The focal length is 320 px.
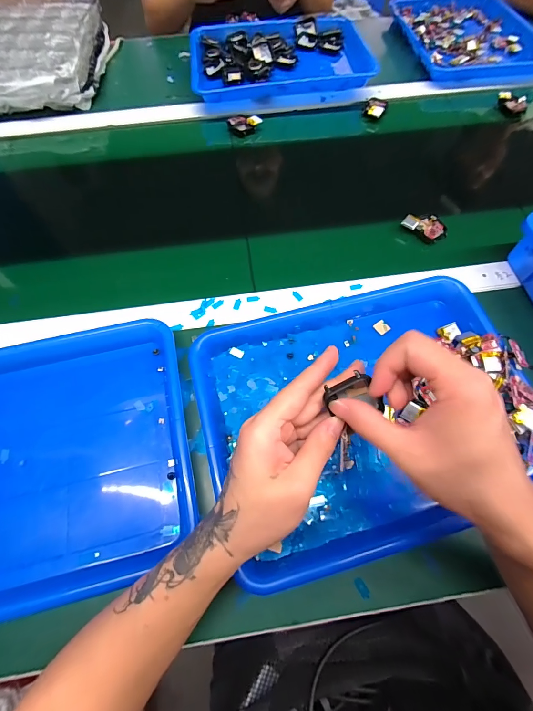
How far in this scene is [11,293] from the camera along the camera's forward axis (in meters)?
0.890

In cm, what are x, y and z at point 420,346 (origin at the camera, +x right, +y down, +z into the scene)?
(9.2, -0.6, 19.2)

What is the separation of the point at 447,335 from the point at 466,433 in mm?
227

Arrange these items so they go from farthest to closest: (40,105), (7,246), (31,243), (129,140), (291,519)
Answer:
1. (31,243)
2. (7,246)
3. (129,140)
4. (40,105)
5. (291,519)

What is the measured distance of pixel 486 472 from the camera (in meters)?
0.173

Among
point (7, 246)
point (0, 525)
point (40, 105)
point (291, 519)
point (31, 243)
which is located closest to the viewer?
point (291, 519)

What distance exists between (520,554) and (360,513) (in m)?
0.135

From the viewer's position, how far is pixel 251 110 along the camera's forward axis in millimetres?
579

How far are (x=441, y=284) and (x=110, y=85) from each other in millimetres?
708

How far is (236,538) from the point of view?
0.207m

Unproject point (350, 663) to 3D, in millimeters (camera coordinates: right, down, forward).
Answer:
(84, 307, 320)

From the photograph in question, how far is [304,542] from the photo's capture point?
28.9 centimetres

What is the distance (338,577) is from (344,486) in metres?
0.075

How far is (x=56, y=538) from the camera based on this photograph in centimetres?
29.5

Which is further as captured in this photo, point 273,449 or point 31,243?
point 31,243

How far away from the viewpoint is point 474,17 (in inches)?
27.29

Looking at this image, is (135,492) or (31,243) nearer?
(135,492)

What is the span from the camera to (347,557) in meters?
0.289

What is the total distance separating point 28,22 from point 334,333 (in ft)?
2.621

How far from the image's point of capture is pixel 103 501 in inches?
12.09

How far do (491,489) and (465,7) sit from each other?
1013mm

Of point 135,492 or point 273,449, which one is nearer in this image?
point 273,449

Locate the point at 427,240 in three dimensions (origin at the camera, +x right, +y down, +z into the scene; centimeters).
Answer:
(22.2, -15.8, 43.9)
